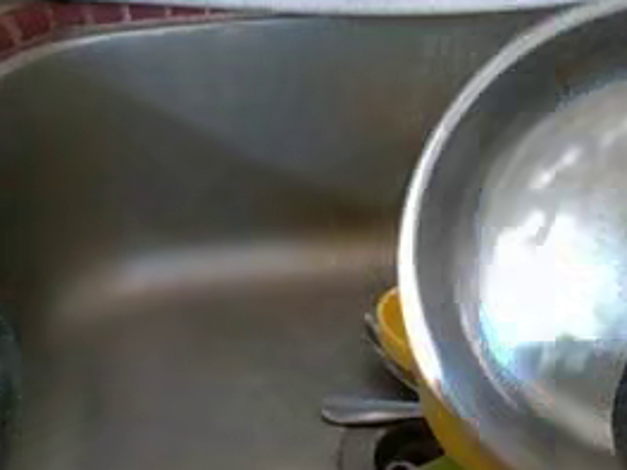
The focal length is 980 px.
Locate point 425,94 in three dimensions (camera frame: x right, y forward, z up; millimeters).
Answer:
(54, 485, 69)

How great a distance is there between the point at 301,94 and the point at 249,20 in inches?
1.76

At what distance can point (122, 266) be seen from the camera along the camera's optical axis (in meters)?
0.491

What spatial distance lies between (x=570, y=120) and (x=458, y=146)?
3.6cm

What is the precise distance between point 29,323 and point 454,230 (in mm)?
227

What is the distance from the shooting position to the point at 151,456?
0.417 meters

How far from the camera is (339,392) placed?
17.86 inches

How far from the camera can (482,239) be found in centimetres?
30.5

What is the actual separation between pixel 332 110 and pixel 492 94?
0.196m

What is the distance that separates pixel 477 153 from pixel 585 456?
0.316 feet

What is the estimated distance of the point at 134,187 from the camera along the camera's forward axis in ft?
1.578

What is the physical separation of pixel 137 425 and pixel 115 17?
191mm

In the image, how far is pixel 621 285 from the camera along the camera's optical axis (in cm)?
29.4

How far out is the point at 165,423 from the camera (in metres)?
0.434

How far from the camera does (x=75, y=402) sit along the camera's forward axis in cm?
43.5

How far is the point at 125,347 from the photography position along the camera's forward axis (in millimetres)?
474

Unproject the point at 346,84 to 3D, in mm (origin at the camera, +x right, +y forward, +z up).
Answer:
(15, 476, 72)

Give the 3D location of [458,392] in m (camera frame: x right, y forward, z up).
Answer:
(0.043, 0.290, -0.048)
